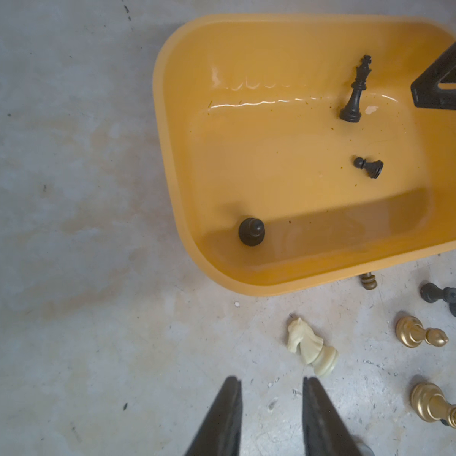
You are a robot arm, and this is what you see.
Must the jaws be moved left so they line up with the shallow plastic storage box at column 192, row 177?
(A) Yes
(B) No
A
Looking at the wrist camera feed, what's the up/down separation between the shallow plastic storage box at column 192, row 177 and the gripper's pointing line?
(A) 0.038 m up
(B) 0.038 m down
A
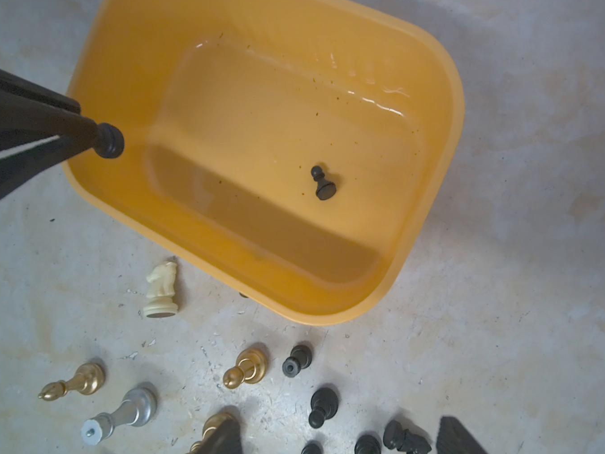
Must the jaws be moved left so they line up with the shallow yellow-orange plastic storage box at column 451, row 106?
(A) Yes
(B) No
B
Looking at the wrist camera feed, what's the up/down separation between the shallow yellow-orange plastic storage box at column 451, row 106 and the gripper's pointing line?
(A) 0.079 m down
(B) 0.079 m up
B
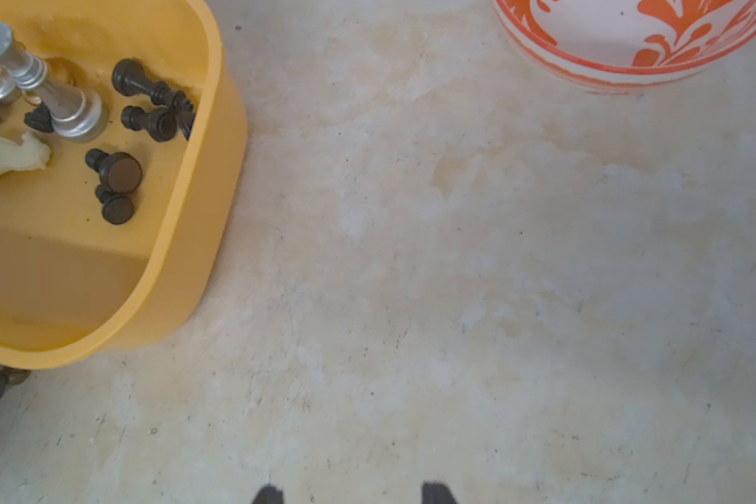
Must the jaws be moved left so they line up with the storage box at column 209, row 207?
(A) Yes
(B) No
A
